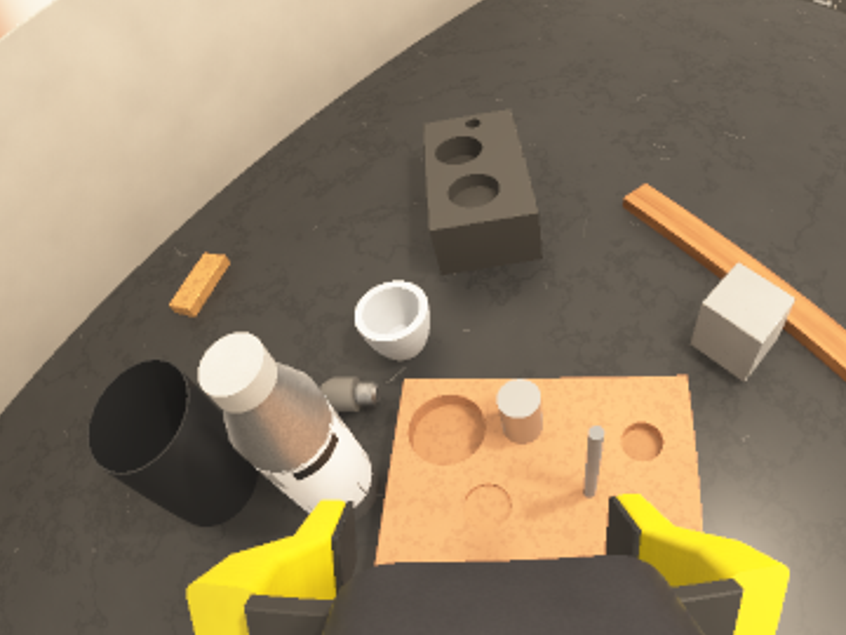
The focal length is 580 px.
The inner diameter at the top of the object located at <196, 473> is 6.8 cm.
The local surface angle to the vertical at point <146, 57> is 0°.
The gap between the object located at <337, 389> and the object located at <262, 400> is 2.2 cm.
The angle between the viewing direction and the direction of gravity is 39°.
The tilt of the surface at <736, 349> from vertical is 0°.
